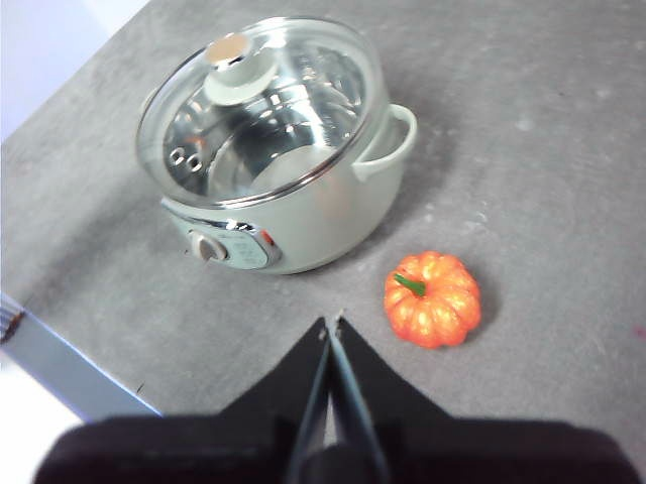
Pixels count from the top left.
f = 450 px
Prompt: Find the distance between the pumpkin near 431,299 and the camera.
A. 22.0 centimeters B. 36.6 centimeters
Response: B. 36.6 centimeters

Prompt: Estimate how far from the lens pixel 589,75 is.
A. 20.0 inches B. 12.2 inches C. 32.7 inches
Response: A. 20.0 inches

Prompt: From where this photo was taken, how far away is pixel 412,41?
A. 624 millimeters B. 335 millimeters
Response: A. 624 millimeters

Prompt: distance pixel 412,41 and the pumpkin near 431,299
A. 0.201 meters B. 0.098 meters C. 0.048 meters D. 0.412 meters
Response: D. 0.412 meters

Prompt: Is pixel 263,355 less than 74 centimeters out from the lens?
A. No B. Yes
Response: B. Yes

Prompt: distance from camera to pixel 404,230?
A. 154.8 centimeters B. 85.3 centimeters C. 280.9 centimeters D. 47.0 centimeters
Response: D. 47.0 centimeters

